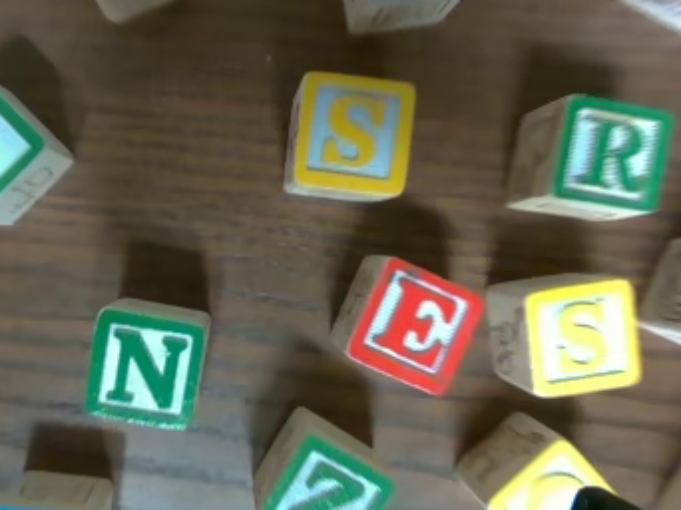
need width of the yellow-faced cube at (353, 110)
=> approximately 3.1 cm
